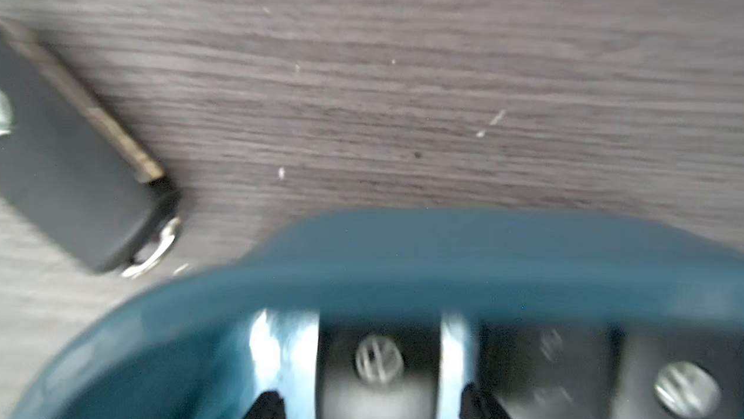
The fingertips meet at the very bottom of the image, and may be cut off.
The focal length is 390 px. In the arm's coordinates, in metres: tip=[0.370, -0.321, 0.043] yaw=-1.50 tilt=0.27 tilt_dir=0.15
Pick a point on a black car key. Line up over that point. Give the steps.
Black car key: at (35, 132)
Where the gripper would land: (366, 414)
Error right in the image ≈ -0.083 m
Error up in the image ≈ 0.063 m
Image right, in the arm's axes = (cos(yaw), sin(yaw)) = (cos(-1.50), sin(-1.50)) = (0.071, -0.997)
Image up, in the arm's axes = (-sin(yaw), cos(yaw)) = (0.997, 0.071)
Move = error right × image right + error up × image up = -0.083 × (0.071, -0.997) + 0.063 × (0.997, 0.071) = (0.057, 0.087) m
Goal = tip + move = (0.370, -0.321) + (0.057, 0.087) = (0.427, -0.234) m
Length of the move = √(0.057² + 0.087²) = 0.104 m
Lined up before moving (within 0.02 m)? 0.104 ≥ 0.02, so no
